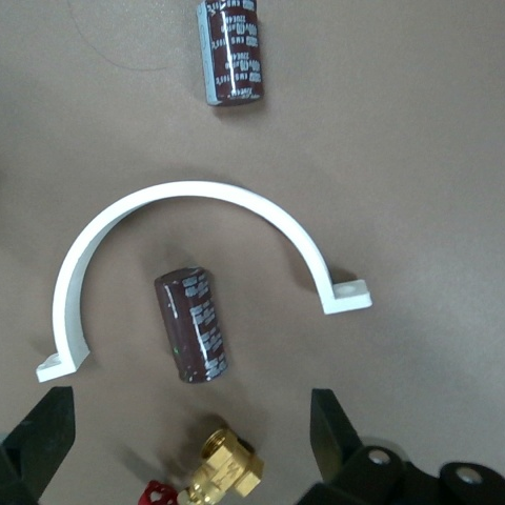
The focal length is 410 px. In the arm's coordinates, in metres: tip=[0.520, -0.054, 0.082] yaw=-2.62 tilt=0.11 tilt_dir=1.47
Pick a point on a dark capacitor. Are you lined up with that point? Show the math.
Dark capacitor: pixel (192, 324)
Spot straight below the gripper: (206, 348)
Offset right in the picture ≈ -0.008 m
Offset up in the picture ≈ 0.015 m
Picture right, in the arm's axes = (cos(yaw), sin(yaw)) = (cos(-2.62), sin(-2.62)) = (-0.867, -0.498)
Picture up, in the arm's axes = (-sin(yaw), cos(yaw)) = (0.498, -0.867)
Move = offset right * picture right + offset up * picture up = -0.008 * (-0.867, -0.498) + 0.015 * (0.498, -0.867) = (0.014, -0.009) m
New position = tip + move = (0.520, -0.054) + (0.014, -0.009) = (0.534, -0.063) m
Length of the move = sqrt(0.014^2 + (-0.009)^2) = 0.017 m
Lined up (within 0.02 m)? 0.017 < 0.02, so yes
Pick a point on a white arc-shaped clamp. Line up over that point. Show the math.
White arc-shaped clamp: pixel (194, 189)
Spot straight below the gripper: (206, 348)
Offset right in the picture ≈ -0.005 m
Offset up in the picture ≈ 0.087 m
Picture right, in the arm's axes = (cos(yaw), sin(yaw)) = (cos(-2.62), sin(-2.62)) = (-0.867, -0.498)
Picture up, in the arm's axes = (-sin(yaw), cos(yaw)) = (0.498, -0.867)
Move = offset right * picture right + offset up * picture up = -0.005 * (-0.867, -0.498) + 0.087 * (0.498, -0.867) = (0.048, -0.073) m
New position = tip + move = (0.520, -0.054) + (0.048, -0.073) = (0.568, -0.127) m
Length of the move = sqrt(0.048^2 + (-0.073)^2) = 0.087 m
Already lined up (within 0.02 m)? 0.087 >= 0.02, so no
